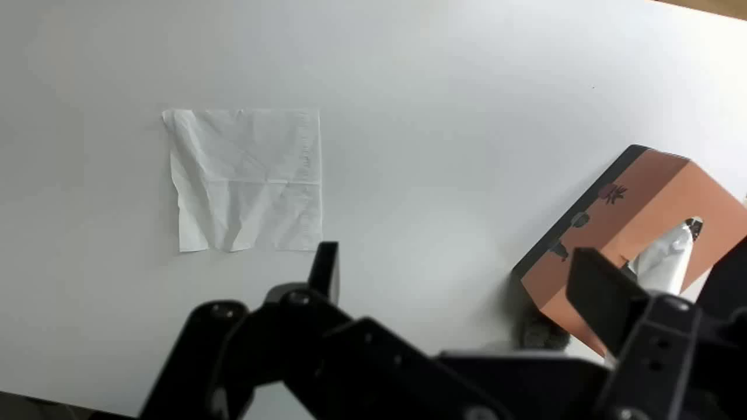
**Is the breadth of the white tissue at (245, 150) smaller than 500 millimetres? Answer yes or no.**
Yes

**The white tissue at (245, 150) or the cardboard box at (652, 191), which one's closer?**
cardboard box

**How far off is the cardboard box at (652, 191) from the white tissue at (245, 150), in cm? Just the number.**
51.4

